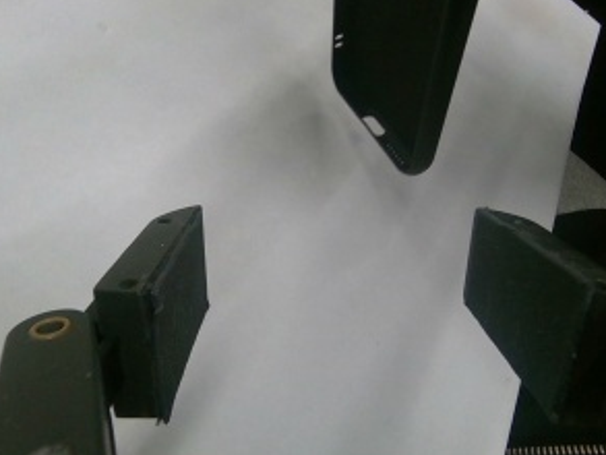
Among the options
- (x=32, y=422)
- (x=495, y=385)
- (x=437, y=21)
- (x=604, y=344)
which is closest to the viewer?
(x=32, y=422)

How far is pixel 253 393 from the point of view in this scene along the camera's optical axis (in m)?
0.155

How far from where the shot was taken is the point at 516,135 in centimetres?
30.0

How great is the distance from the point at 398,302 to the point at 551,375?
11.8cm

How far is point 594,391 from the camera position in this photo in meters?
0.076

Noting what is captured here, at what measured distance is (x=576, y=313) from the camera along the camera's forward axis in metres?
0.074

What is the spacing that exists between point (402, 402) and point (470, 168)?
0.147m

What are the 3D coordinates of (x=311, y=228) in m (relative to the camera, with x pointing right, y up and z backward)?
(0.003, -0.001, -0.198)

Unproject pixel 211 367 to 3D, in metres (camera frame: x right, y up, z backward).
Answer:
(-0.031, -0.048, -0.153)

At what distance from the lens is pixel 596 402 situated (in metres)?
0.076

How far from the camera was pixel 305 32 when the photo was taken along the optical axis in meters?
0.260

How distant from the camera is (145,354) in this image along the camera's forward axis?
7.2 centimetres

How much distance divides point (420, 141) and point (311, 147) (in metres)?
0.062

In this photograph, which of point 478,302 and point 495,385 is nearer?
point 478,302

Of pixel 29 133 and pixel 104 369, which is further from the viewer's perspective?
pixel 29 133

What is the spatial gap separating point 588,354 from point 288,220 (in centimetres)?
13.4

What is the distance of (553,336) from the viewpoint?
0.261 feet

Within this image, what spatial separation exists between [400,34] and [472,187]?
0.119 m

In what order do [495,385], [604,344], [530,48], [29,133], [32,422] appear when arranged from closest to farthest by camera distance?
[32,422], [604,344], [29,133], [495,385], [530,48]

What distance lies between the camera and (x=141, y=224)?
16.7cm

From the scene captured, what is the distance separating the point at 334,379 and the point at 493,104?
0.745 feet

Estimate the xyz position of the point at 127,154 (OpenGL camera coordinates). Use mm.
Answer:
(-70, 29, -178)

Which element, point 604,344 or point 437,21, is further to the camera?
point 437,21
